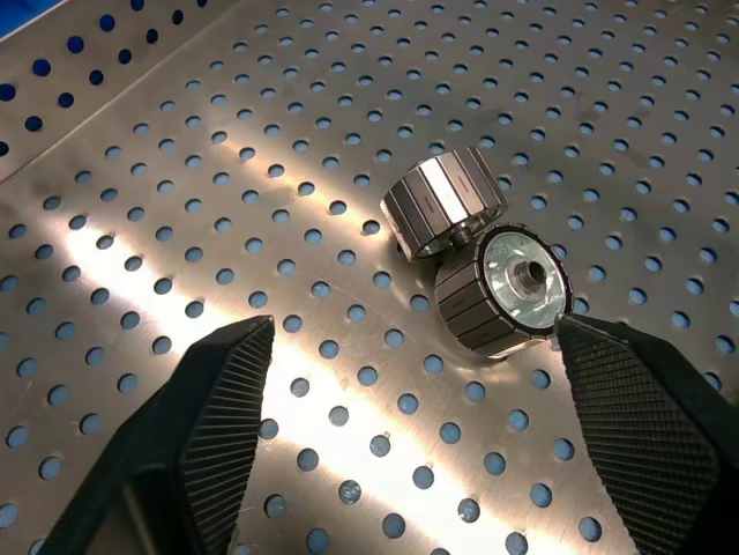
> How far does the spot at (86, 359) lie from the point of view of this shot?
0.154m
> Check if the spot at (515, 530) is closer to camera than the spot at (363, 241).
yes
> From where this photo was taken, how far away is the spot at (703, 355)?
0.165m
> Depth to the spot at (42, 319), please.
0.160m
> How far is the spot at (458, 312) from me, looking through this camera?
0.155m
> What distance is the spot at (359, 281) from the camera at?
0.171m
